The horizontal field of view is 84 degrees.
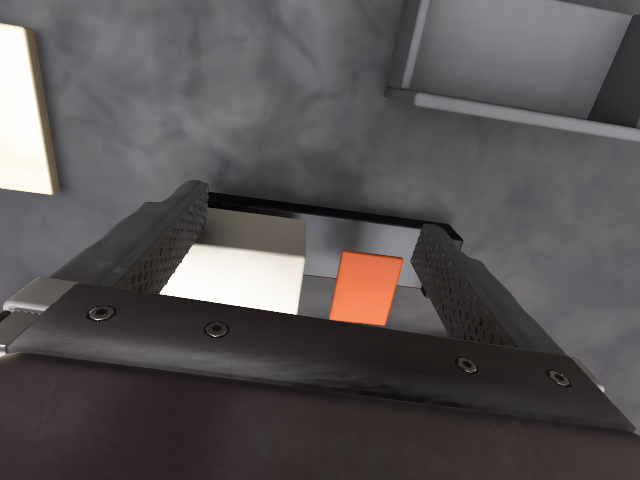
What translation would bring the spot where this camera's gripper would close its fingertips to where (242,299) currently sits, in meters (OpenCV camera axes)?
(-0.037, 0.038, -0.005)

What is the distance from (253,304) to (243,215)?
5.5 centimetres

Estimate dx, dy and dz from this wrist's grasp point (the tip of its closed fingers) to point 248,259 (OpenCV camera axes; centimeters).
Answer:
(-3.2, 1.7, -1.4)

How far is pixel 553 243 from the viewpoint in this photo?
0.910 ft

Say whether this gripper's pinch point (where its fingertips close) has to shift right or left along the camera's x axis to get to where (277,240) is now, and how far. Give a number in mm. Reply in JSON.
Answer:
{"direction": "left", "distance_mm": 20}

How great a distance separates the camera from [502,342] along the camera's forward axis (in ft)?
0.356

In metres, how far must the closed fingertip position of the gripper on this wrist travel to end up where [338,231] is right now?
0.065

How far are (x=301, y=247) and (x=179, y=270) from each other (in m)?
0.061

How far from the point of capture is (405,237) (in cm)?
25.2

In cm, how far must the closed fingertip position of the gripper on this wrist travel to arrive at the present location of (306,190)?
7.4

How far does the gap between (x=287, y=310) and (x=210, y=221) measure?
6.4 centimetres

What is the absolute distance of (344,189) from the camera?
0.834 ft

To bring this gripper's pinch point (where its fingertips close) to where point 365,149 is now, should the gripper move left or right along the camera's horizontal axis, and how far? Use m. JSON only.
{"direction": "right", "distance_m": 0.034}

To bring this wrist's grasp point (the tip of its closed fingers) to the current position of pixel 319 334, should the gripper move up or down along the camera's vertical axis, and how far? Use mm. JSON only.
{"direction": "down", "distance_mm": 27}

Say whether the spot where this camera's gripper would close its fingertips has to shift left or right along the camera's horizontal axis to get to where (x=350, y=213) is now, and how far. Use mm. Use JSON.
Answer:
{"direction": "right", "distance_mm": 24}

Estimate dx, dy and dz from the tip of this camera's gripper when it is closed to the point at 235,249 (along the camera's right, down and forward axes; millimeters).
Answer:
(-38, 13, -16)

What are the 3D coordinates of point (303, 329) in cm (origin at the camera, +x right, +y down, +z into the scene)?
(-0.3, 1.8, 7.2)

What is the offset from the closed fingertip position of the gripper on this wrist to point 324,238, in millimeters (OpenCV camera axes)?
(6, 7, 65)

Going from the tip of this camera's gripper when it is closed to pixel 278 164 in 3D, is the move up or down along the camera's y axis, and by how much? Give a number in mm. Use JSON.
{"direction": "up", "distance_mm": 44}

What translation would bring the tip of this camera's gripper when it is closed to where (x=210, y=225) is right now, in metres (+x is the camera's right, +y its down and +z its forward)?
(-0.056, 0.000, 0.003)
